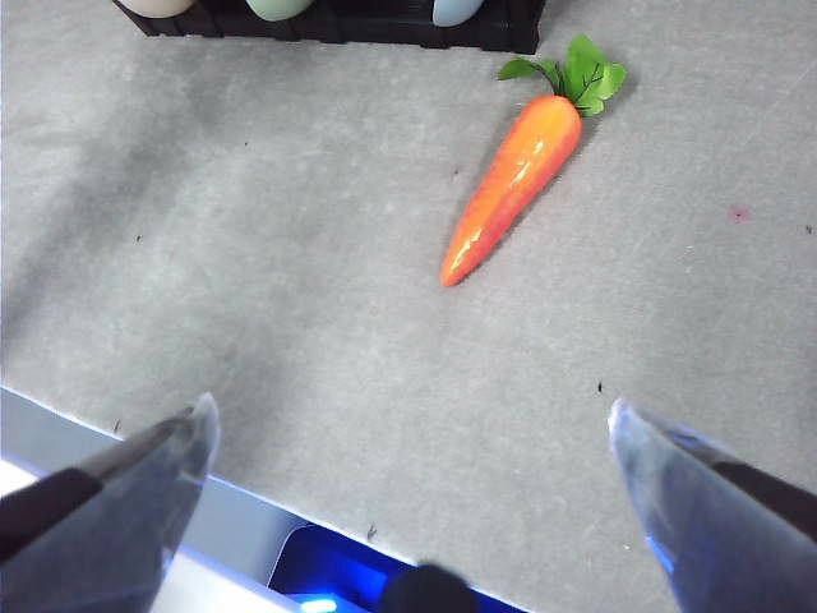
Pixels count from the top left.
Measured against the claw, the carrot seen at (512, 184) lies right.
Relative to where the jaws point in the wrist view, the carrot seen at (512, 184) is 0.011 m up.
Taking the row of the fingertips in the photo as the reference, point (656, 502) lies below it.
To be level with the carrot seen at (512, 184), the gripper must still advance 0.254 m.
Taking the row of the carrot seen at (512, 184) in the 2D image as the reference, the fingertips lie below it.
